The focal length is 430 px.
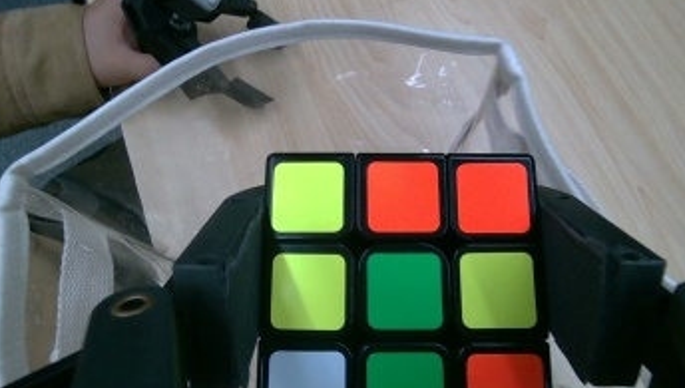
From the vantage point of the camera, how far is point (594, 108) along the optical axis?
0.40 m

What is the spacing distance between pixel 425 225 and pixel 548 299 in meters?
0.03

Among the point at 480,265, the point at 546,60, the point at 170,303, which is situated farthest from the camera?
the point at 546,60

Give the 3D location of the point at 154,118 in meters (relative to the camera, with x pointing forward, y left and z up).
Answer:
(0.403, 0.173, 0.070)

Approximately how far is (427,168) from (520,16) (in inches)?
16.74

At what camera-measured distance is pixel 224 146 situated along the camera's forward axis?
394 mm

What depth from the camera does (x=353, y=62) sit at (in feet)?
1.38

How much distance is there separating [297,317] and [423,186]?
36mm

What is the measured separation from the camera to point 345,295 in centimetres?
8.5

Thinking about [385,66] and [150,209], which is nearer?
[150,209]

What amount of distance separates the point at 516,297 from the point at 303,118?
1.109ft

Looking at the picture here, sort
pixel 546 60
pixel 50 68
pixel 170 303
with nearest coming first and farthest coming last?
pixel 170 303 < pixel 50 68 < pixel 546 60

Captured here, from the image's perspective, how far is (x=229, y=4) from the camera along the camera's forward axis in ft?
1.21

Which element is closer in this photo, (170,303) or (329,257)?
(170,303)

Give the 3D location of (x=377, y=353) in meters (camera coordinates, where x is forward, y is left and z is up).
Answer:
(0.082, -0.007, -0.030)

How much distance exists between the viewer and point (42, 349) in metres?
0.32

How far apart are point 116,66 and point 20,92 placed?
86 mm

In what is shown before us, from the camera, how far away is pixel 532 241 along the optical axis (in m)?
0.09

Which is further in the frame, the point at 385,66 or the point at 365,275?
the point at 385,66

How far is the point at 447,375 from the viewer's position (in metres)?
0.08

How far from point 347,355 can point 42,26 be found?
413 mm

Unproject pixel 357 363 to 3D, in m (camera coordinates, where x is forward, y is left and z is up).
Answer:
(0.082, -0.003, -0.032)

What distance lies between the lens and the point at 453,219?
0.286ft
